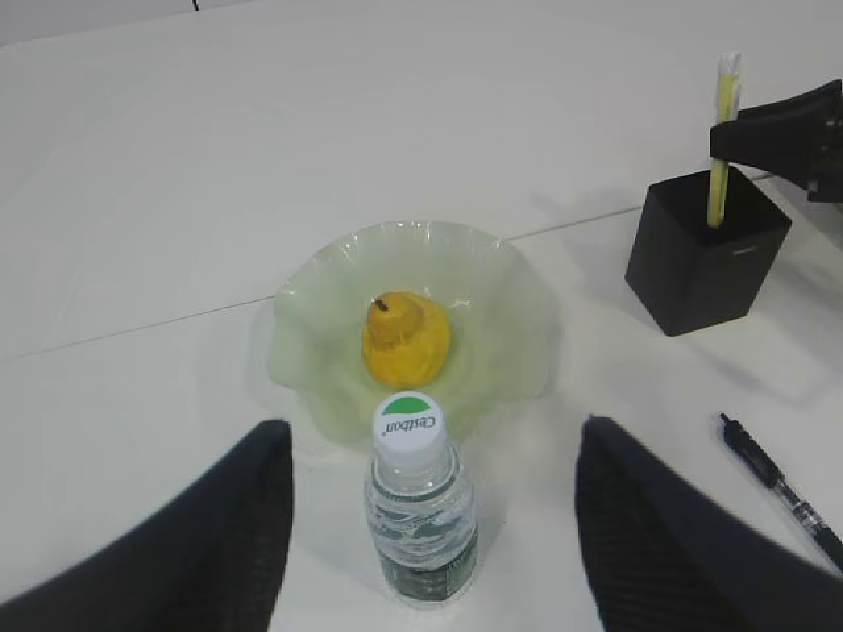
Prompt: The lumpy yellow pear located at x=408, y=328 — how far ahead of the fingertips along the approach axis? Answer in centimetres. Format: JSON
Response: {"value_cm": 31.5}

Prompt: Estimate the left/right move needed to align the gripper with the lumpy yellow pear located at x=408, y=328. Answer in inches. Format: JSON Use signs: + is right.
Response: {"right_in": -0.6}

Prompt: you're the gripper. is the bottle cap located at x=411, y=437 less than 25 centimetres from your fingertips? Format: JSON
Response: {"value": true}

